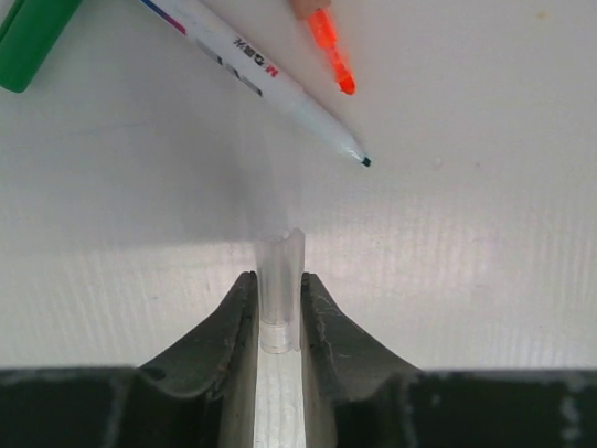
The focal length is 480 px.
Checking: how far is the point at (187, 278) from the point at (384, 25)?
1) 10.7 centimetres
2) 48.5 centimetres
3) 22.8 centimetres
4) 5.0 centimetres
1) 10.7 centimetres
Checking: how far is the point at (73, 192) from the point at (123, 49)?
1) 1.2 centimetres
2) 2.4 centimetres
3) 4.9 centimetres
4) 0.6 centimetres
3) 4.9 centimetres
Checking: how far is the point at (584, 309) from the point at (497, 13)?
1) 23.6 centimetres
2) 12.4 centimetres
2) 12.4 centimetres
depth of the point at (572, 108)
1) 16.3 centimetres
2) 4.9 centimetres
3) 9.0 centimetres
1) 16.3 centimetres
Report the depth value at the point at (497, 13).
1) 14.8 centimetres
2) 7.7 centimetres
1) 14.8 centimetres
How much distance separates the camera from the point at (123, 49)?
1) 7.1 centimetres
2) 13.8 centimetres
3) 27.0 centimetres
2) 13.8 centimetres
